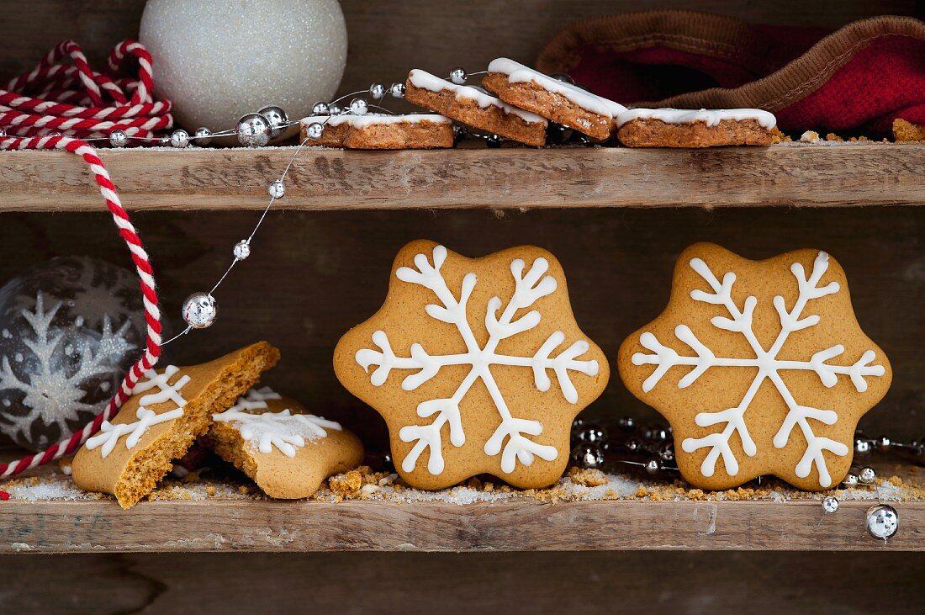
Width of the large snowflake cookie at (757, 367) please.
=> 0.081 metres
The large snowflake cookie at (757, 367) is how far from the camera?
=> 0.399 metres
